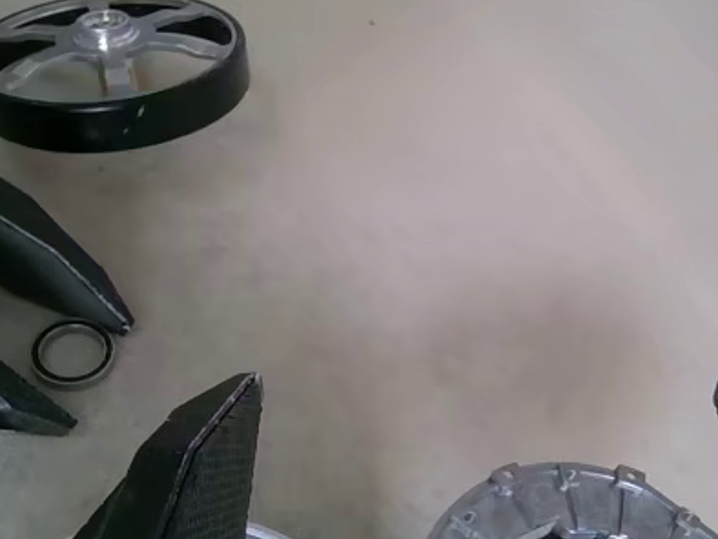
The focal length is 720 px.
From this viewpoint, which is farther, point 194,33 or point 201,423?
point 194,33

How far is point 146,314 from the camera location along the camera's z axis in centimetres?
19.8

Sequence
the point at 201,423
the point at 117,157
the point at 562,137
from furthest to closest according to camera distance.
1. the point at 562,137
2. the point at 117,157
3. the point at 201,423

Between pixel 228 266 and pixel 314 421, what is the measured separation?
2.18 inches

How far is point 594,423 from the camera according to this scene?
21.0 cm

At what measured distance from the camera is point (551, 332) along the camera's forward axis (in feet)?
0.754

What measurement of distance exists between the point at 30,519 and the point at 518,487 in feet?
0.357

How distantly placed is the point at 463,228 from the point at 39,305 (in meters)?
0.136

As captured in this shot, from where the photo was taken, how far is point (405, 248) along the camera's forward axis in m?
0.238

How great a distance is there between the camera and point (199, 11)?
245 millimetres

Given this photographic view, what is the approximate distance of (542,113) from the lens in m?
0.311

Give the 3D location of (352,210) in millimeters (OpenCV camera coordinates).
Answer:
(-2, -20, 243)

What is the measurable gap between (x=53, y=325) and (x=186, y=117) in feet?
0.242

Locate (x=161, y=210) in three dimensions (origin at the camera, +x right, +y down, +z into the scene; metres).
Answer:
(-0.059, -0.018, 0.222)

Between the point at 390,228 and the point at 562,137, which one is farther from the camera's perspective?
the point at 562,137

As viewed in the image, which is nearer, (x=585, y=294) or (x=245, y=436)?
(x=245, y=436)

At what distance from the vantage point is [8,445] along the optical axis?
167 mm

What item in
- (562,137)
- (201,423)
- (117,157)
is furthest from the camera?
(562,137)

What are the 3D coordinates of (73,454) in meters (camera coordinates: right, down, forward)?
(-0.066, 0.043, 0.169)

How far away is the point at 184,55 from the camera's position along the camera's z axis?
0.848ft

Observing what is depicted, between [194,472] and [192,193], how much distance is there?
16.1cm

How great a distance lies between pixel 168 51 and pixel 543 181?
0.476 feet

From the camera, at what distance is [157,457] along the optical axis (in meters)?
0.081
